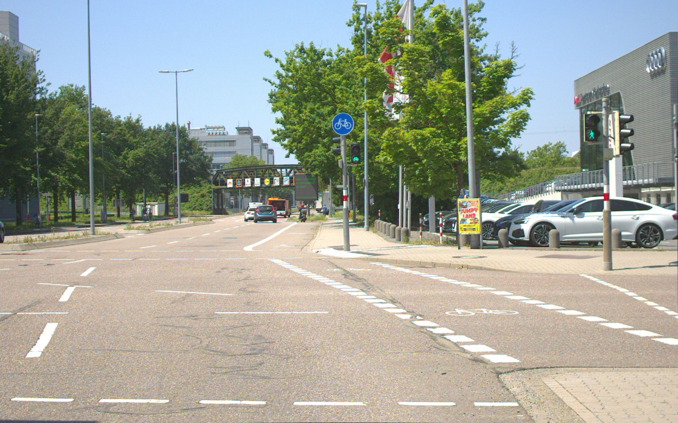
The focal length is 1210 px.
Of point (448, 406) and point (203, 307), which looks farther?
point (203, 307)

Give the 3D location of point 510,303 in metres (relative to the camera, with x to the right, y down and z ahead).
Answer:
(2.30, 1.27, 16.06)

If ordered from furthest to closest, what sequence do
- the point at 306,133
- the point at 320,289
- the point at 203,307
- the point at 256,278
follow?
the point at 306,133 > the point at 256,278 > the point at 320,289 > the point at 203,307

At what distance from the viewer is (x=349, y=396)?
355 inches

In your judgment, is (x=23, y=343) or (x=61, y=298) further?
(x=61, y=298)

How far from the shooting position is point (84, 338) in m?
12.3

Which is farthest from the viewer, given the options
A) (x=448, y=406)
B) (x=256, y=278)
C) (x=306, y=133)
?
(x=306, y=133)

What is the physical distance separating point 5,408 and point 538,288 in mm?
11434

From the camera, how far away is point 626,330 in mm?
12976

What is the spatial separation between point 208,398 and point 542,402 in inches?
95.8

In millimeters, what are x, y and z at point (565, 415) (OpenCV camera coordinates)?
(1568, 1420, 8289)

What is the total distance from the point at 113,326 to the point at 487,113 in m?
20.7

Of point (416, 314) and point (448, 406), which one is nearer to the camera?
point (448, 406)

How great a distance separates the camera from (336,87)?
6546 cm

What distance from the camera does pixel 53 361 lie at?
10.7 metres

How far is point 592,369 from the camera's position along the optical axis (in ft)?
33.6

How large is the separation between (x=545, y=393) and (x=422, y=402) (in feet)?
3.19

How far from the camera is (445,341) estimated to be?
1218 centimetres

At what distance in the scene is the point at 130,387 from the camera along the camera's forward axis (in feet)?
30.5

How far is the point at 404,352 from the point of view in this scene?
11.3m

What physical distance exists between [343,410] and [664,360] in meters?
3.70

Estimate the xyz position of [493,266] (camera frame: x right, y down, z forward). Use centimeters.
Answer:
(316, 119, 2447)

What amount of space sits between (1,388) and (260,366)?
2.29 m
